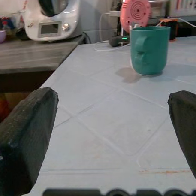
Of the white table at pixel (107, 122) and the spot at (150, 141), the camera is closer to the spot at (150, 141).
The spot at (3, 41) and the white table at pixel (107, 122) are 108 centimetres apart.
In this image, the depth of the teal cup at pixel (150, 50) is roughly 34 centimetres.
